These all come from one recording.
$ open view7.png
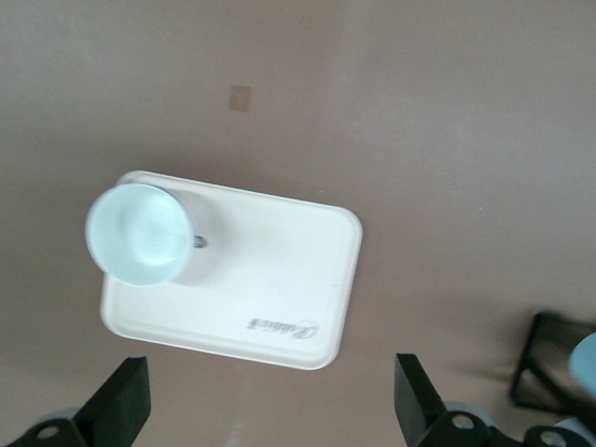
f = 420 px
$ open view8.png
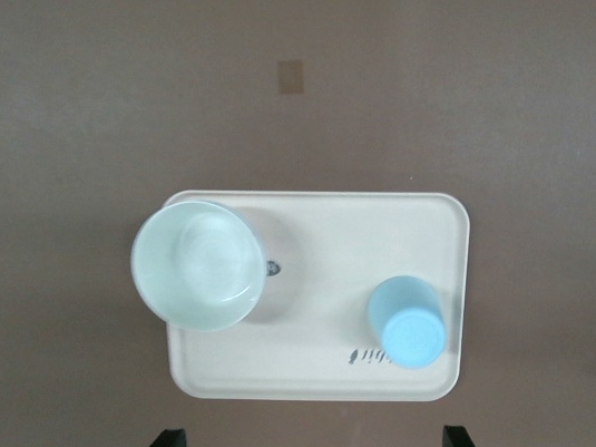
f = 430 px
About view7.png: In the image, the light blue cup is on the left.
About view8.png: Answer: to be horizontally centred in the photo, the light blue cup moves left.
